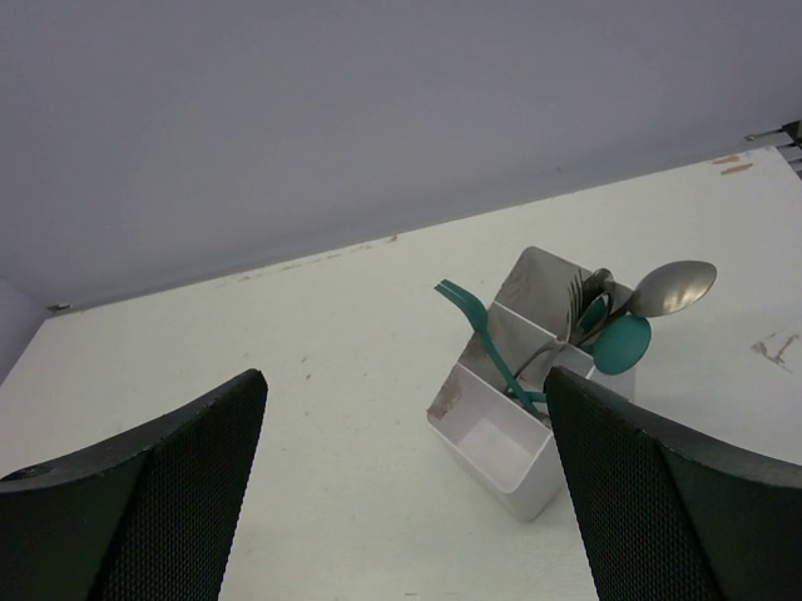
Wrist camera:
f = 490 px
1. Estimate the physical length of the teal spoon located at x=622, y=344 from the picture.
Roughly 4.1 centimeters.
2. need width of the teal spoon located at x=622, y=344
Roughly 2.8 centimeters.
3. Report the depth value at the teal spoon located at x=622, y=344.
Roughly 29.0 centimeters.
4. What's the depth to the white three-part container located at x=499, y=443?
Roughly 42.0 centimeters.
